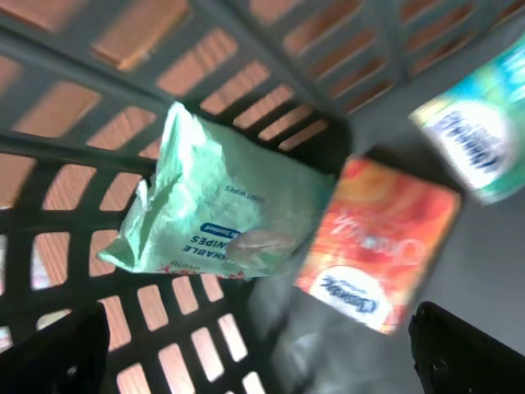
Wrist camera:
Along the camera's viewing axis, the orange snack packet at column 391, row 211 is 16.1 centimeters out.
The length of the orange snack packet at column 391, row 211 is about 7.2 centimeters.
A grasp on the orange snack packet at column 391, row 211 requires a jaw opening of about 5.1 centimeters.
